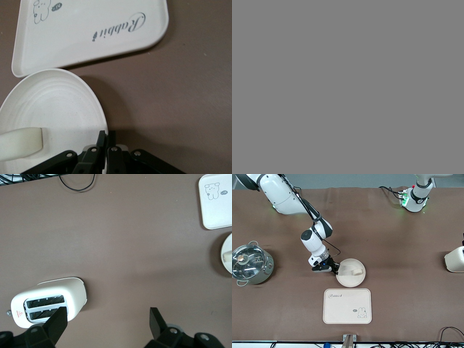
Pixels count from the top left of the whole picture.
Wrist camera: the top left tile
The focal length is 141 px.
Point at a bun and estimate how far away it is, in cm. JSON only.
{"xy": [20, 141], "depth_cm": 17.9}
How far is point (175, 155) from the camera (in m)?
0.149
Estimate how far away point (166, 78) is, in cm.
17.0
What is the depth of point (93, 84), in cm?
21.0
